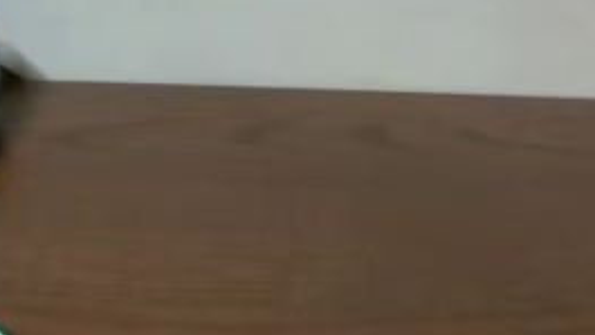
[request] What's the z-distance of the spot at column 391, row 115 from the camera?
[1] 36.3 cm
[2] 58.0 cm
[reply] 2
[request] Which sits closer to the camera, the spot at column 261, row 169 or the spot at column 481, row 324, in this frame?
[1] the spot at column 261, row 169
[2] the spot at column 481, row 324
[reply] 2
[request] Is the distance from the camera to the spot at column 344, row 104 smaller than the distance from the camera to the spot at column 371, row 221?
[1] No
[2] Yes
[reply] 1
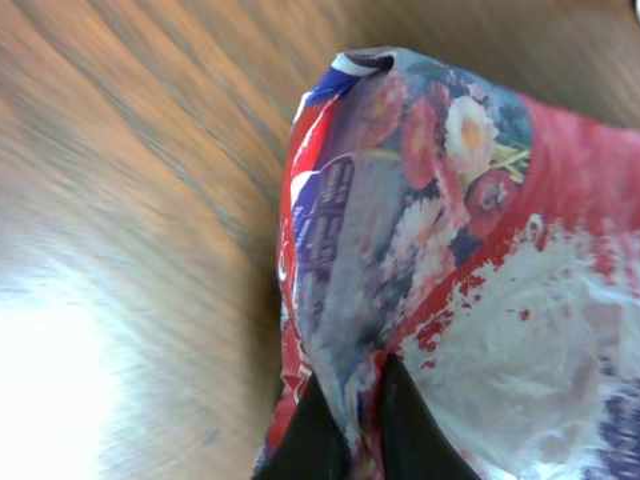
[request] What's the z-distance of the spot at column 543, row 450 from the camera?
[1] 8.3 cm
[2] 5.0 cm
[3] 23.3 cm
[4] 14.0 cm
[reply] 4
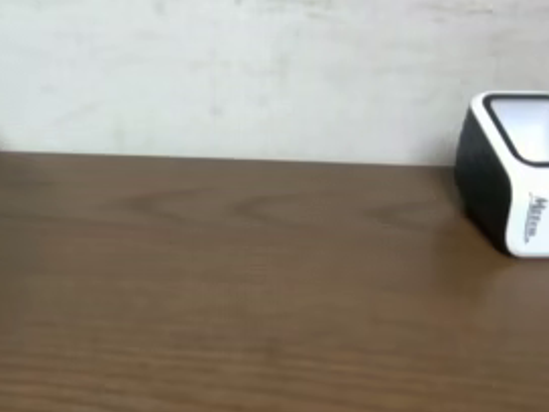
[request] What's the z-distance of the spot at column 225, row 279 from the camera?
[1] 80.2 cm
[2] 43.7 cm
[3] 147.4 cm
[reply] 2
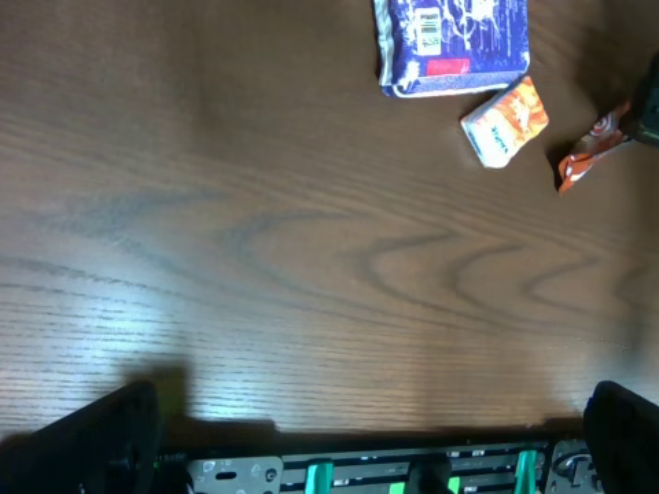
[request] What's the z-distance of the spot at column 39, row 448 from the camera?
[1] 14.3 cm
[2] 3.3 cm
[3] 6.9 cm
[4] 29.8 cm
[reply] 3
